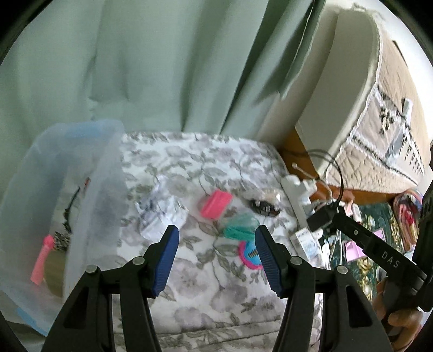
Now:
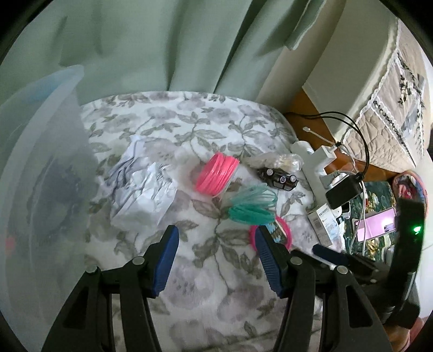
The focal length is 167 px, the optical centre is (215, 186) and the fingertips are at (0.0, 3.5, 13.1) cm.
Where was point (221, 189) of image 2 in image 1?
[219, 214]
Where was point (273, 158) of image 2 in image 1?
[259, 193]
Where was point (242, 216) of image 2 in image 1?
[234, 235]
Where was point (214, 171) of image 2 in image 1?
[214, 200]
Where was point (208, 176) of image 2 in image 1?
[210, 205]
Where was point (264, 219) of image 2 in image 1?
[250, 238]
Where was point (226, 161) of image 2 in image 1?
[224, 193]
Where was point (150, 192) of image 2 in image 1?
[170, 215]
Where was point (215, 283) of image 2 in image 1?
[210, 281]
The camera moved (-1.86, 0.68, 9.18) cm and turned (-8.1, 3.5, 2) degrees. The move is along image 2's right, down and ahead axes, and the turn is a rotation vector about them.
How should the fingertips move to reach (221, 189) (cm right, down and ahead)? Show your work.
Same point in image 1: (219, 214)
Lens distortion: small
With the camera's turn undone = (219, 214) rotated by (8.1, -3.5, -2) degrees = (209, 190)
Disparity in x = 209 − 221 = -12 px
Pixels from centre = 209 − 215 = -6 px
Depth = (focal length × move right − pixels from centre × move ahead) ÷ disparity = (167 × (-1.86) − (-6) × 9.18) ÷ (-12) = (-310.62 − (-55.08)) ÷ (-12) = -255.54 ÷ (-12) = 21.3 cm
Right of the camera = (x − centre x) × depth ÷ focal length = (221 − 215) × 21.3 ÷ 167 = 0.8 cm
Down from the camera = (y − centre y) × depth ÷ focal length = (189 − 186) × 21.3 ÷ 167 = 0.4 cm
Offset = (right, down, depth) − fingertips = (0.8, 0.4, 21.3) − (0.0, 3.5, 13.1) = (0.8, -3.1, 8.2) cm
Between the fingers? no
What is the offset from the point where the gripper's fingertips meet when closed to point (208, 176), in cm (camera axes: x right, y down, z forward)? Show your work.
Same point in image 1: (210, 205)
Lens distortion: small
With the camera's turn undone = (210, 205) rotated by (8.1, -3.5, -2) degrees = (200, 182)
Disparity in x = 200 − 208 = -8 px, too small to triangulate
Depth by eye ≈ 19.7 cm
Right of the camera = (x − centre x) × depth ÷ focal length = (208 − 215) × 19.7 ÷ 167 = -0.8 cm
Down from the camera = (y − centre y) × depth ÷ focal length = (176 − 186) × 19.7 ÷ 167 = -1.2 cm
Offset = (right, down, depth) − fingertips = (-0.8, -1.2, 19.7) − (0.0, 3.5, 13.1) = (-0.8, -4.7, 6.6) cm
Between the fingers? no
